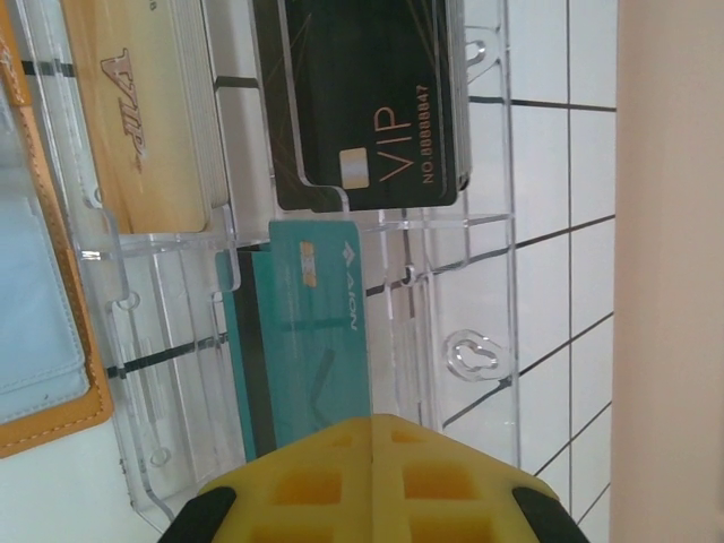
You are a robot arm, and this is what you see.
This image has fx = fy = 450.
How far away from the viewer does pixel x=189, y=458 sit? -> 175 mm.
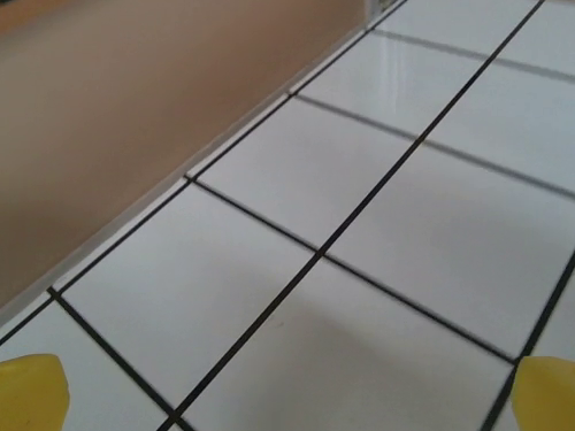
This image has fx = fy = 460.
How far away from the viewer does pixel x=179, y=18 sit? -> 288 mm.
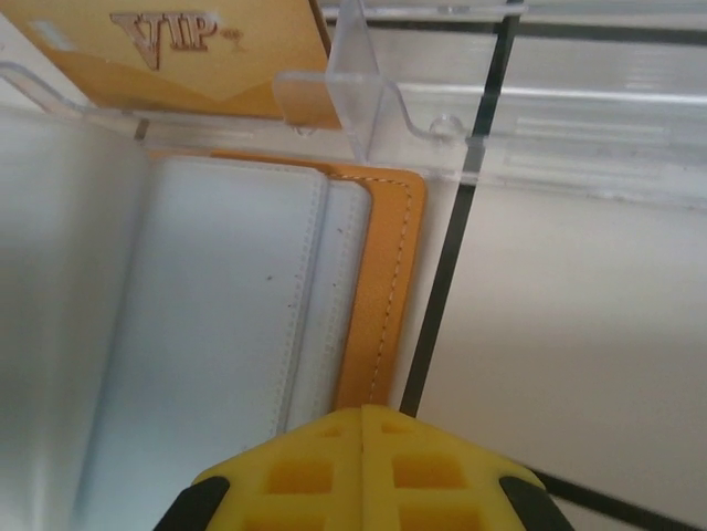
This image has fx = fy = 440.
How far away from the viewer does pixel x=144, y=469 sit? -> 100 mm.
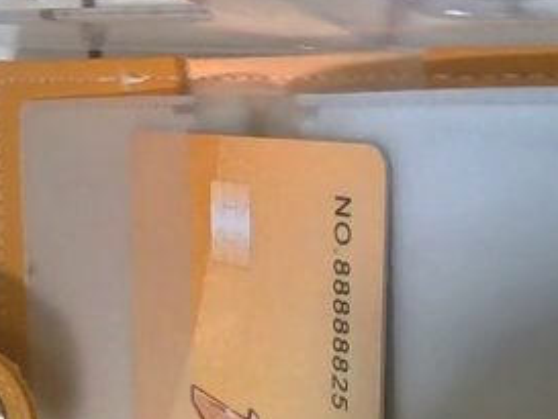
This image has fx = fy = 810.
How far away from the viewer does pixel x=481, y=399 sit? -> 78 mm.
